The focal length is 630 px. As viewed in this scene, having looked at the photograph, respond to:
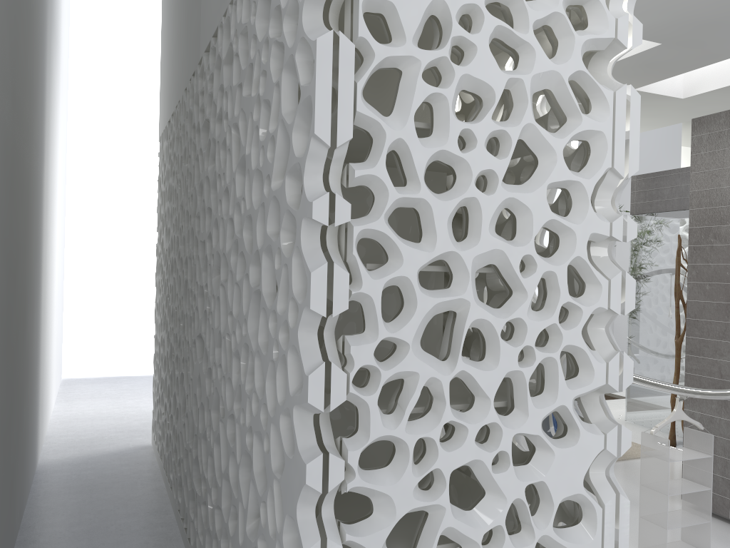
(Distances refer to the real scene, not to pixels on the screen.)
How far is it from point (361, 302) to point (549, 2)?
124 cm

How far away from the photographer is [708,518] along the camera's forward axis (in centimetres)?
375

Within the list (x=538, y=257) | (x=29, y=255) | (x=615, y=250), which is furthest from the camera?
(x=615, y=250)

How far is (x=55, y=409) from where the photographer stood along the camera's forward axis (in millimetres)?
7870

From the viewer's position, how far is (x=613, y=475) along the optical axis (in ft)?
7.85

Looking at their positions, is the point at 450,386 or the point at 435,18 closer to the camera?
the point at 435,18

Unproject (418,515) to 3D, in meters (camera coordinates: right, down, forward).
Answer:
(0.21, 0.94, 2.45)

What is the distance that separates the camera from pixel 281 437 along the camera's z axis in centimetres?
208

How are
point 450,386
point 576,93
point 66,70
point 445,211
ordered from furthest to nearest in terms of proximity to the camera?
1. point 66,70
2. point 450,386
3. point 576,93
4. point 445,211

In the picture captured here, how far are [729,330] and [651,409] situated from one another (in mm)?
2971

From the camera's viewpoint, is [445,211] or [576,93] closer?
[445,211]

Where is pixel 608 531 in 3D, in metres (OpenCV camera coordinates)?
(0.88, 0.94, 2.30)

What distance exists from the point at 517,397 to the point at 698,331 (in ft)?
9.96

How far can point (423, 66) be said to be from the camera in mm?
1970

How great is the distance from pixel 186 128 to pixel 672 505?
4.47m

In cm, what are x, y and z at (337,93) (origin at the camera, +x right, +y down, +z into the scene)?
(-9, -57, 201)

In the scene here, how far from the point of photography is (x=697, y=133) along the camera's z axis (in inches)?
181

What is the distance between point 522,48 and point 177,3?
394 centimetres

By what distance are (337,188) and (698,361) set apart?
146 inches

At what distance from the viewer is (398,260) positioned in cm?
196

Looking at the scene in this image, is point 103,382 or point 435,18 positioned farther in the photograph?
point 103,382

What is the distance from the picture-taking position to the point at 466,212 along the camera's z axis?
7.15ft

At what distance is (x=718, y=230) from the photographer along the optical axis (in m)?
4.43
